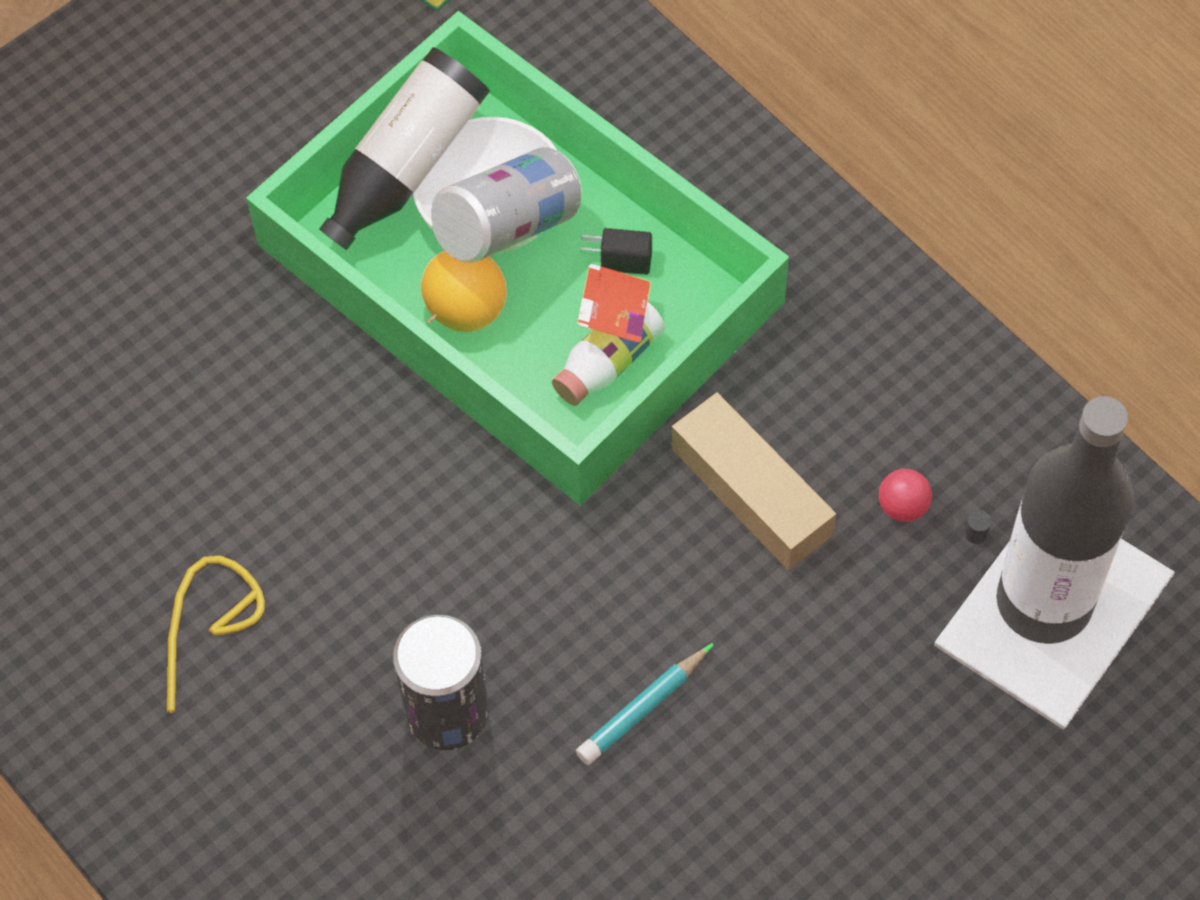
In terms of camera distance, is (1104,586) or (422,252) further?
(422,252)

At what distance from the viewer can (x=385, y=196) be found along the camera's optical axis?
2223 millimetres

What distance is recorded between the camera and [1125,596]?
2.051m

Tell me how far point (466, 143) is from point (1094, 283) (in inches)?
45.01

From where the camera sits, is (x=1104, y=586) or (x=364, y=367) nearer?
(x=1104, y=586)

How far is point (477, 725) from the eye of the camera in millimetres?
2067

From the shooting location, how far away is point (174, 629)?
6.988 ft

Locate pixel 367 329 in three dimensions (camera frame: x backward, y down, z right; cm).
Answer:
(-225.3, -10.3, -19.8)

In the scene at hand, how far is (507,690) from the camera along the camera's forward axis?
2.108 meters

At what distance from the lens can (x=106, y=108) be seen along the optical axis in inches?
93.38

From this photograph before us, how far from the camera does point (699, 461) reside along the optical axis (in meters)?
2.167

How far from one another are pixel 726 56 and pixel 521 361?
4.008ft

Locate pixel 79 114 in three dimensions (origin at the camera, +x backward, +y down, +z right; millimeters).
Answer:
(-2369, -301, -466)

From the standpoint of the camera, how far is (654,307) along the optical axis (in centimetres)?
226.5

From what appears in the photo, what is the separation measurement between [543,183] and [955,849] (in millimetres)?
634

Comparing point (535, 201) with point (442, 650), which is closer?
point (442, 650)

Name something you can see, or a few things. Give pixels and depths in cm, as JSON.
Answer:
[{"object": "bottle", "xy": [404, 144], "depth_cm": 221.9}, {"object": "card", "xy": [614, 303], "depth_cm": 220.2}]

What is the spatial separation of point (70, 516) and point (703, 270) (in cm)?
57.5
